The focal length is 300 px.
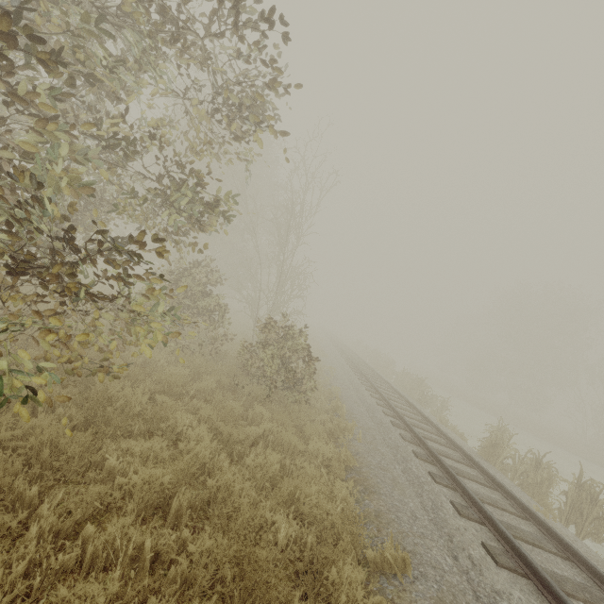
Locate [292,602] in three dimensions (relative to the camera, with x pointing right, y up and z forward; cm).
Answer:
(-10, -308, 309)

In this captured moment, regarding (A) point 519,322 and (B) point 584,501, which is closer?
(B) point 584,501

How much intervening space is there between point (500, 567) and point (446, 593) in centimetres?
126

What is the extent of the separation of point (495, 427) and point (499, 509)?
22.9 feet

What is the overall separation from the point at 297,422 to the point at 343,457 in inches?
59.2

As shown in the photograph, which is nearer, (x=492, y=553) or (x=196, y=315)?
(x=492, y=553)

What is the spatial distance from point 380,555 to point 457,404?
30.0 meters

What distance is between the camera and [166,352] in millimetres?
8805

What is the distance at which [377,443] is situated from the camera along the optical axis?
25.0 ft

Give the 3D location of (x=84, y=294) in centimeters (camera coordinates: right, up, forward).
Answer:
(-247, 8, 344)

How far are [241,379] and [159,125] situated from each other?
6.45 metres

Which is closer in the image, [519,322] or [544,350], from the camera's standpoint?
[544,350]

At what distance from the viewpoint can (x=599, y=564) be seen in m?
5.82

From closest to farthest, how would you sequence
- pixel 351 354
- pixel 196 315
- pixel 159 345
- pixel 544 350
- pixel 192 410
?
1. pixel 192 410
2. pixel 159 345
3. pixel 196 315
4. pixel 351 354
5. pixel 544 350

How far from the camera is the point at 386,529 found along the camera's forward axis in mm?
4406

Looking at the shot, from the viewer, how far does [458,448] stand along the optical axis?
9023 millimetres

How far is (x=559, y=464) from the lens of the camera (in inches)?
764

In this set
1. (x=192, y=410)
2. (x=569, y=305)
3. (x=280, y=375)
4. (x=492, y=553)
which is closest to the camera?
(x=492, y=553)

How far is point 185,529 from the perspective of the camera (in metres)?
3.42

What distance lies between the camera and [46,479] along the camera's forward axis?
3.49 meters

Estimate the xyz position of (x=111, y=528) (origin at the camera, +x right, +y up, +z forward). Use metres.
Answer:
(-1.80, -2.14, 2.86)

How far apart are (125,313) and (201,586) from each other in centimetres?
298

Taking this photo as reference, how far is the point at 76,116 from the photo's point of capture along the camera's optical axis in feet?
16.0
